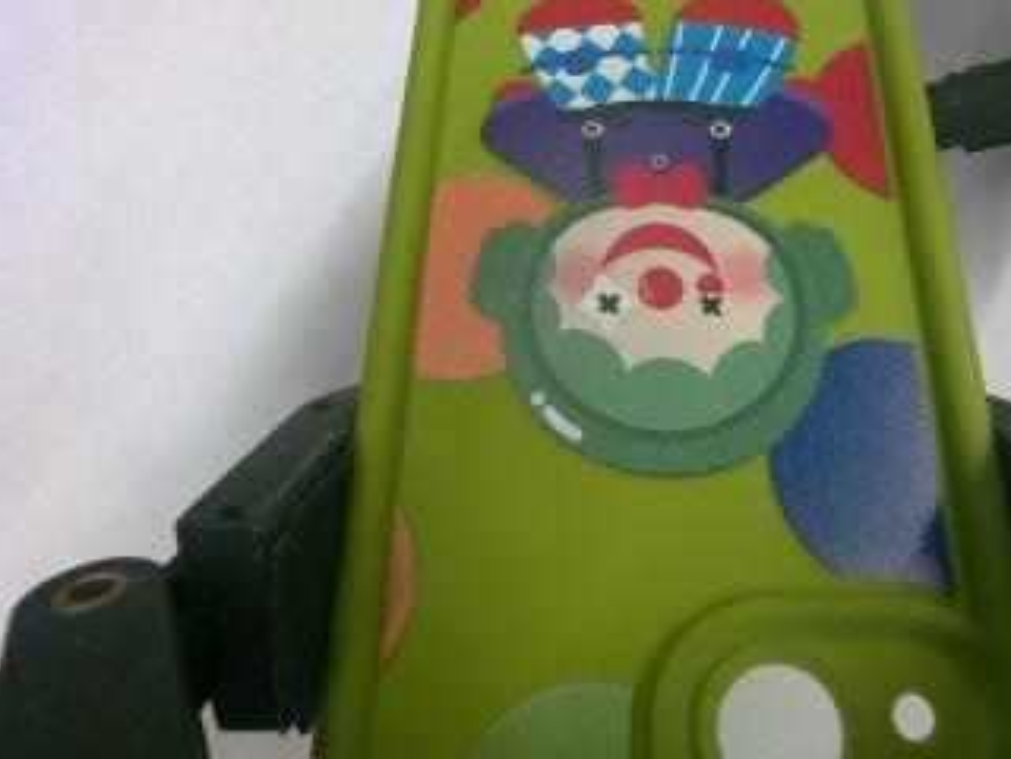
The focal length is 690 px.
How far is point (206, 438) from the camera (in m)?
0.164
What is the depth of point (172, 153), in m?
0.189
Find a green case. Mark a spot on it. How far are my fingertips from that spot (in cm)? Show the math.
Where the fingertips would meet: at (652, 425), depth ~ 11.4 cm
Green case: at (680, 545), depth ~ 7.1 cm
Forward = object depth - fingertip depth = 7.1 - 11.4 = -4.3 cm
Right of the fingertips ~ -0.1 cm
Down from the fingertips ~ 1.0 cm
Straight-line distance = sqrt(forward**2 + right**2 + down**2) = sqrt((-4.3)**2 + (-0.1)**2 + 1.0**2) = 4.4 cm
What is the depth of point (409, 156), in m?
0.087
